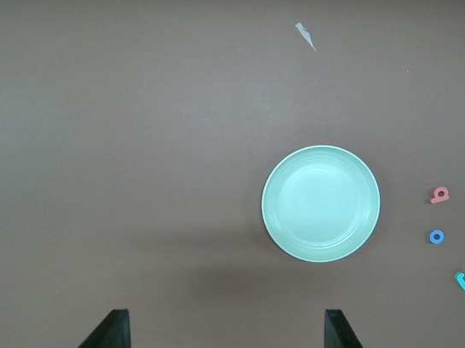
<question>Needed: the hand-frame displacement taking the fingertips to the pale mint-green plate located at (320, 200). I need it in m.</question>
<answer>0.134 m right, then 0.012 m up, then 0.409 m forward</answer>
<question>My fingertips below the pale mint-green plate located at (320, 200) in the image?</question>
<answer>yes</answer>
